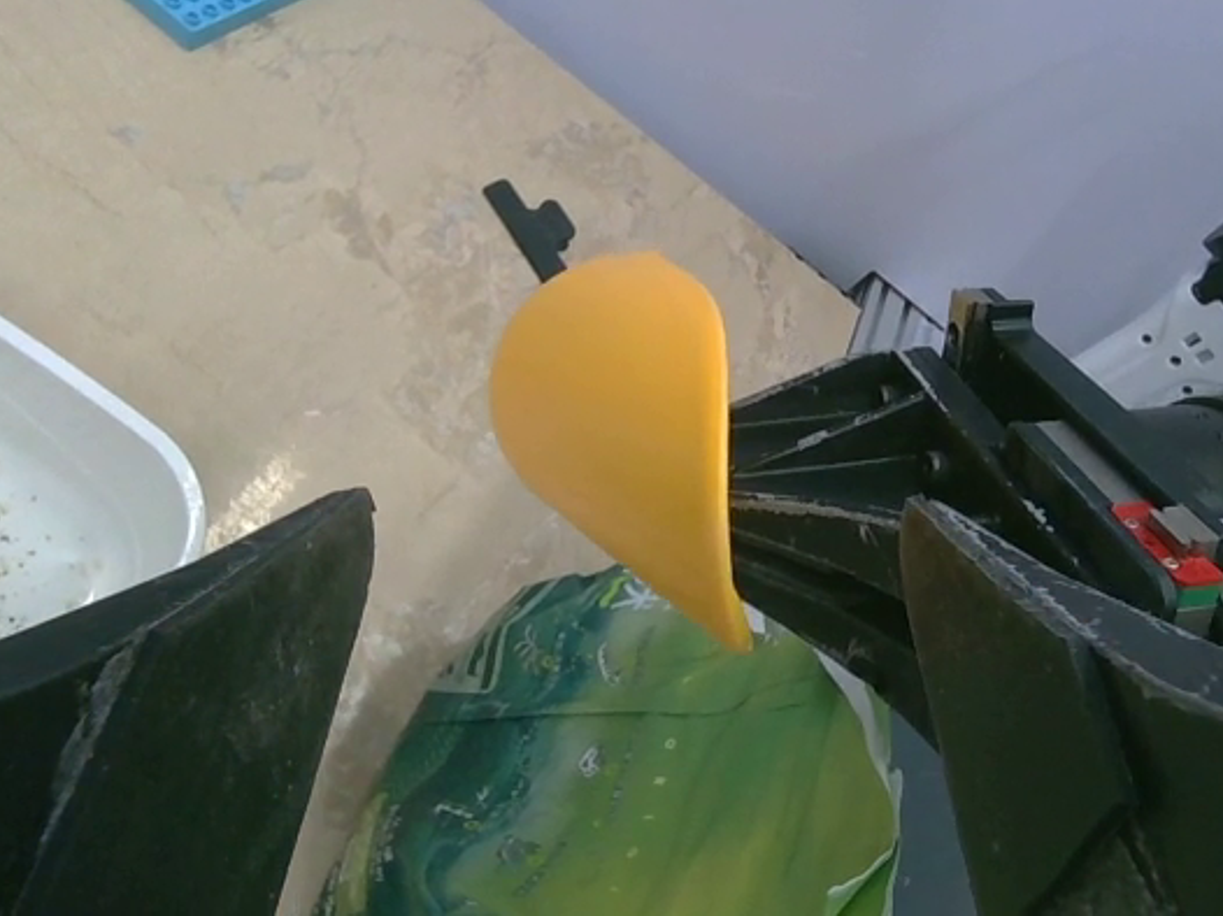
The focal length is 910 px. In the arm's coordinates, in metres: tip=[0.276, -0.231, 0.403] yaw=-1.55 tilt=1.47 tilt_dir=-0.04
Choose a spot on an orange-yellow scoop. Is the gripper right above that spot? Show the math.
Orange-yellow scoop: at (610, 403)
Going straight down, the gripper lands at: (634, 514)
Gap right in the picture ≈ -0.007 m
Gap up in the picture ≈ 0.017 m
Picture right, in the arm's axes = (cos(yaw), sin(yaw)) = (cos(-1.55), sin(-1.55)) = (0.021, -1.000)
Picture up, in the arm's axes = (-sin(yaw), cos(yaw)) = (1.000, 0.021)
Move = gap right · picture right + gap up · picture up = -0.007 · (0.021, -1.000) + 0.017 · (1.000, 0.021) = (0.017, 0.007) m
Goal = tip + move = (0.276, -0.231) + (0.017, 0.007) = (0.293, -0.224) m
Distance to move = √(0.017² + 0.007²) = 0.018 m
Lined up (within 0.02 m)? 0.018 < 0.02, so yes
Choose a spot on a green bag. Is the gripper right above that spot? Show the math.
Green bag: at (601, 763)
Going straight down, the gripper lands at: (634, 514)
Gap right in the picture ≈ 0.097 m (measured in the arm's xy plane; from this camera angle, the point appears left of the landing spot)
Gap up in the picture ≈ 0.009 m (measured in the arm's xy plane; from this camera angle, the point appears below the landing spot)
Picture right, in the arm's axes = (cos(yaw), sin(yaw)) = (cos(-1.55), sin(-1.55)) = (0.021, -1.000)
Picture up, in the arm's axes = (-sin(yaw), cos(yaw)) = (1.000, 0.021)
Move = gap right · picture right + gap up · picture up = 0.097 · (0.021, -1.000) + 0.009 · (1.000, 0.021) = (0.011, -0.097) m
Goal = tip + move = (0.276, -0.231) + (0.011, -0.097) = (0.287, -0.328) m
Distance to move = √(0.011² + (-0.097)²) = 0.098 m
Lined up (within 0.02 m)? 0.098 ≥ 0.02, so no
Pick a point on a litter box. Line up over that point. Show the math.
Litter box: at (61, 498)
Going straight down, the gripper lands at: (634, 514)
Gap right in the picture ≈ -0.127 m
Gap up in the picture ≈ 0.140 m
Picture right, in the arm's axes = (cos(yaw), sin(yaw)) = (cos(-1.55), sin(-1.55)) = (0.021, -1.000)
Picture up, in the arm's axes = (-sin(yaw), cos(yaw)) = (1.000, 0.021)
Move = gap right · picture right + gap up · picture up = -0.127 · (0.021, -1.000) + 0.140 · (1.000, 0.021) = (0.137, 0.130) m
Goal = tip + move = (0.276, -0.231) + (0.137, 0.130) = (0.413, -0.101) m
Distance to move = √(0.137² + 0.130²) = 0.189 m
Lined up before moving (within 0.02 m)? 0.189 ≥ 0.02, so no
